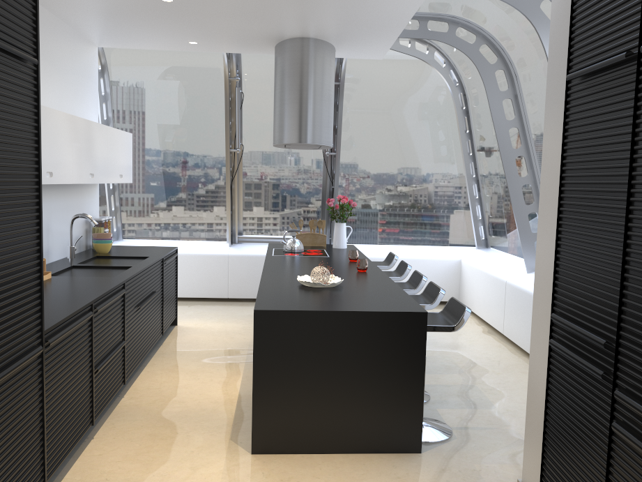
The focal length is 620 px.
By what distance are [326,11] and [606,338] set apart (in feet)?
11.1

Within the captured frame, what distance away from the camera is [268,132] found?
7.96 metres

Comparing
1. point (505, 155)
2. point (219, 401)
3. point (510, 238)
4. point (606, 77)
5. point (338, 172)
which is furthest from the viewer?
point (338, 172)

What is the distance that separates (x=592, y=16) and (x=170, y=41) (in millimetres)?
4432

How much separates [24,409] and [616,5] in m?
2.98

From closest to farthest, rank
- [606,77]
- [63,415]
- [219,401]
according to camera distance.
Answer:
[606,77] → [63,415] → [219,401]

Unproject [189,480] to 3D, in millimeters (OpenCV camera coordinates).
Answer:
(-692, 1266, 3272)

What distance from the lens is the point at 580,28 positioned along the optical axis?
2.68m

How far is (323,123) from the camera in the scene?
5.85 metres

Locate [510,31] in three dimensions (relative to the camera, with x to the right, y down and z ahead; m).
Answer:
(1.75, -1.93, 5.68)

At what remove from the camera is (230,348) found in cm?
586

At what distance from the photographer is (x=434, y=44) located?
716 cm

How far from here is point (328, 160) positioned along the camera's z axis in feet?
26.0

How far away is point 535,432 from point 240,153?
5.78 m

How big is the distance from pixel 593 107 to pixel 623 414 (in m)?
1.22

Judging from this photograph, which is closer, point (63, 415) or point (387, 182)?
point (63, 415)

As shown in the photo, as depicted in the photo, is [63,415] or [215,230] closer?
[63,415]

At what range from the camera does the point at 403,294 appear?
415 cm

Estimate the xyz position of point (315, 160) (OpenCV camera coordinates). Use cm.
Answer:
(-7, -105, 813)

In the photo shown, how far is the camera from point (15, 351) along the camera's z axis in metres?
2.64

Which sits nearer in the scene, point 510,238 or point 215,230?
point 510,238

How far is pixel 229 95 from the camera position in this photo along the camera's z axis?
756 cm

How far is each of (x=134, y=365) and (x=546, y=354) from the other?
3.14 metres
